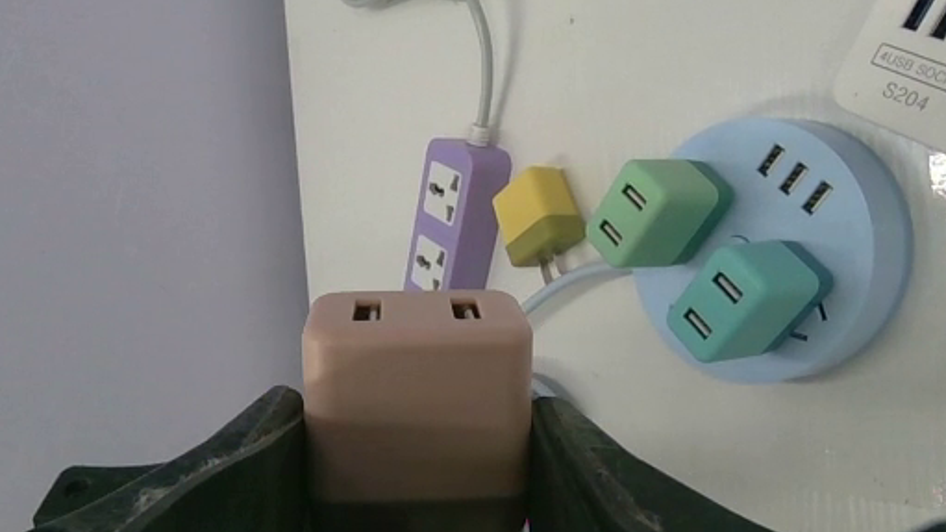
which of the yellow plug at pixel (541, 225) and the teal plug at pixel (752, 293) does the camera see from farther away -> That's the yellow plug.
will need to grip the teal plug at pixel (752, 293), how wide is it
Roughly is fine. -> Around 5 centimetres, I'd say.
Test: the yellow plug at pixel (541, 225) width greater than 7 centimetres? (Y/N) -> N
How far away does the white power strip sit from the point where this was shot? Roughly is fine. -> I'd estimate 23 centimetres.
